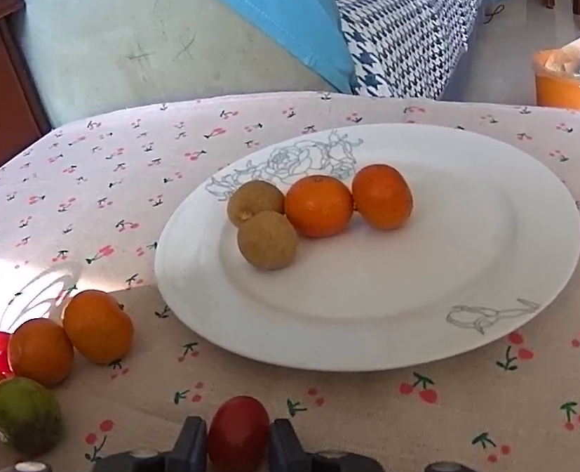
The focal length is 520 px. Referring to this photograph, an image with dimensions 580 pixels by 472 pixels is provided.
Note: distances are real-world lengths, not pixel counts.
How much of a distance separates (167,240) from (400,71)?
0.487 meters

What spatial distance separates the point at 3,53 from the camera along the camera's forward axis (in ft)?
1.511

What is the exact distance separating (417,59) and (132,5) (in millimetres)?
441

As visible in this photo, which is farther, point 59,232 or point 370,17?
point 370,17

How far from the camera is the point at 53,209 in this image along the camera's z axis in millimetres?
359

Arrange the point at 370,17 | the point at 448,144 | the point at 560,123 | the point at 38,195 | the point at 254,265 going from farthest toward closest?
the point at 370,17
the point at 38,195
the point at 560,123
the point at 448,144
the point at 254,265

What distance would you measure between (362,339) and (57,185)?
0.308 m

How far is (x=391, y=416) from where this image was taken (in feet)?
0.552

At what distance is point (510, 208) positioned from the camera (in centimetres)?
24.3

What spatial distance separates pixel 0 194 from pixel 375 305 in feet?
1.148

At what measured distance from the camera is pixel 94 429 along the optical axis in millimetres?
185

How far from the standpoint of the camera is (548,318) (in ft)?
0.633

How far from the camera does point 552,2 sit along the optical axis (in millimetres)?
2077

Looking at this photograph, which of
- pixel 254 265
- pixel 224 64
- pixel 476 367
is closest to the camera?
pixel 476 367

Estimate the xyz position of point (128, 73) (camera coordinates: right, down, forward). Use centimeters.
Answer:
(-14.9, -15.8, 46.6)

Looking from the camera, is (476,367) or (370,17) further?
(370,17)

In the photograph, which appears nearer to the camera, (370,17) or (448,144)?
(448,144)

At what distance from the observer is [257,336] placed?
7.66 inches

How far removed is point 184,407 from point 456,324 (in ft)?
0.349

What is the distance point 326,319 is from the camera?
0.677 feet

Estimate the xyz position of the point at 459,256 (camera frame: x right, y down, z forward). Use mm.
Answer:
(76, 8, 226)

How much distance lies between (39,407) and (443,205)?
0.691 feet

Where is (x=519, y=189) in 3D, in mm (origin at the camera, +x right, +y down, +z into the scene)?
(118, -27, 251)
